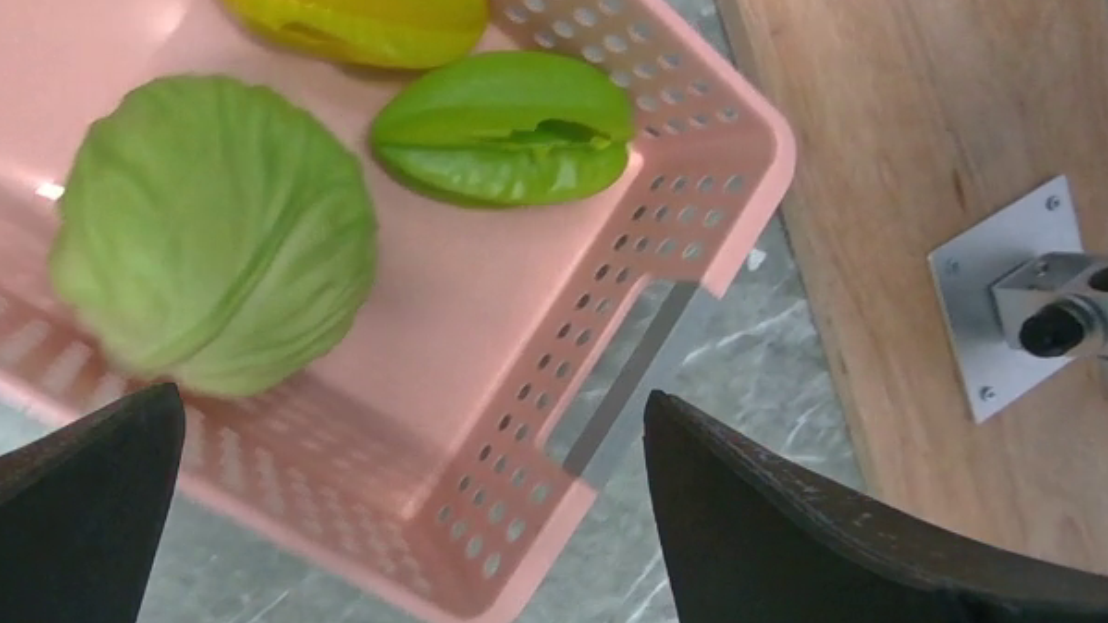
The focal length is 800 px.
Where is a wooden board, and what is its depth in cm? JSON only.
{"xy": [957, 198], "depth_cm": 39.8}
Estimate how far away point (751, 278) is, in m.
0.381
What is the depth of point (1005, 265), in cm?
40.9
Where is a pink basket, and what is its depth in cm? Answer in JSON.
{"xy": [624, 274], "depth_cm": 31.9}
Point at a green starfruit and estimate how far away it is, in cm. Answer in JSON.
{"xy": [505, 128], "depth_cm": 28.1}
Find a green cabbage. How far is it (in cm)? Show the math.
Location: (213, 232)
Edge pixels: (66, 192), (373, 281)
Span in the image = sqrt((373 - 66)**2 + (281 - 192)**2) = 320 px
Real span ~ 9.2 cm
Distance = focal length * real span / span in the image = 800 * 9.2 / 320 = 23.0 cm
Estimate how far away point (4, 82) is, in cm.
27.4
